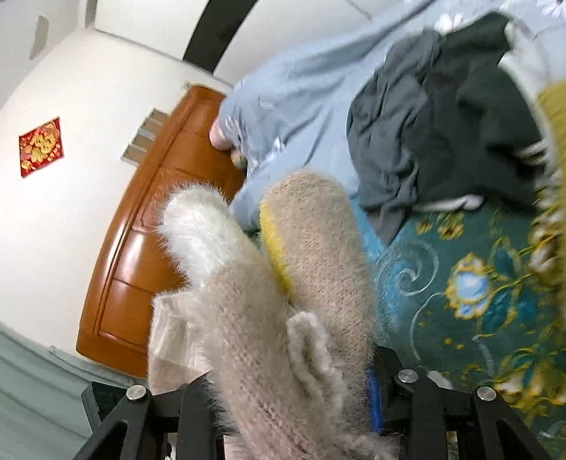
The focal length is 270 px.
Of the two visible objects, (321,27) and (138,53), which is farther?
(138,53)

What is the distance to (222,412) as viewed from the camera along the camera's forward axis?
62 millimetres

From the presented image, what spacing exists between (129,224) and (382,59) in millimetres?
1291

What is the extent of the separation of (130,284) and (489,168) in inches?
53.77

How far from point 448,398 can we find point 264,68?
1.230 metres

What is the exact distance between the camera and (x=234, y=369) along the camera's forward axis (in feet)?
0.214

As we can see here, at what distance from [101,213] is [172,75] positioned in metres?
1.098

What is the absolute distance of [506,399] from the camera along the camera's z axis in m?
0.170

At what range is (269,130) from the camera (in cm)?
104.0

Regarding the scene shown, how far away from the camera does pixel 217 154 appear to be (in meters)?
1.450

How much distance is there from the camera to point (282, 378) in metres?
0.066

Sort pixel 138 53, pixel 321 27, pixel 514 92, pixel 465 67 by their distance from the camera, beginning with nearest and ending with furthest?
1. pixel 514 92
2. pixel 465 67
3. pixel 321 27
4. pixel 138 53

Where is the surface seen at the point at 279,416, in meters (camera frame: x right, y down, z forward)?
(-0.002, 0.048, 0.058)

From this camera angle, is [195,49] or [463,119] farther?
[195,49]

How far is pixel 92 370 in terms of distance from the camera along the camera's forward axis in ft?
3.123

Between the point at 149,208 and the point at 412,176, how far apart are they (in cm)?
125.0

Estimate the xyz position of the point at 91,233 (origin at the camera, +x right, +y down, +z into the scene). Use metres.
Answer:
(-1.036, -0.009, 1.192)

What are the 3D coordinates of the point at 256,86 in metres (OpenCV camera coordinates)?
(-0.121, -0.597, 1.014)

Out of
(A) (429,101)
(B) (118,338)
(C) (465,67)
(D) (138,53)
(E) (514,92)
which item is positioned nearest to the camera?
(E) (514,92)

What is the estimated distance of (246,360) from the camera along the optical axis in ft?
0.218

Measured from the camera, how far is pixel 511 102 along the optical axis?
20.7 cm

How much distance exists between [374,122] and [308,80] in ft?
1.709

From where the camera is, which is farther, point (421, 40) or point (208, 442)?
point (421, 40)
